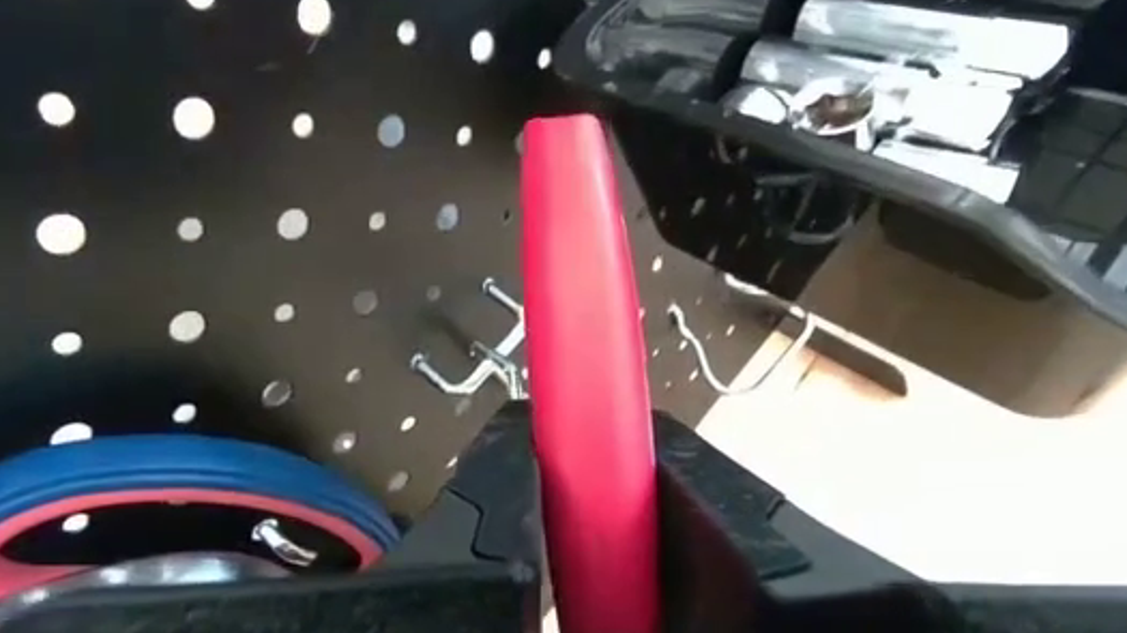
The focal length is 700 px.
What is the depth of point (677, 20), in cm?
15.6
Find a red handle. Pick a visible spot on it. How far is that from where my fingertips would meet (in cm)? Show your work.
Where the fingertips would meet: at (611, 448), depth ≈ 11.0 cm
Red handle: at (587, 348), depth ≈ 8.1 cm
Ahead = object depth - fingertip depth = 8.1 - 11.0 = -2.9 cm
Right of the fingertips ≈ -0.5 cm
Down from the fingertips ≈ -1.7 cm
Distance = sqrt(ahead^2 + right^2 + down^2) = sqrt((-2.9)^2 + (-0.5)^2 + (-1.7)^2) = 3.4 cm
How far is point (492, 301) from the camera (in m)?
0.169
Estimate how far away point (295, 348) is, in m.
0.133
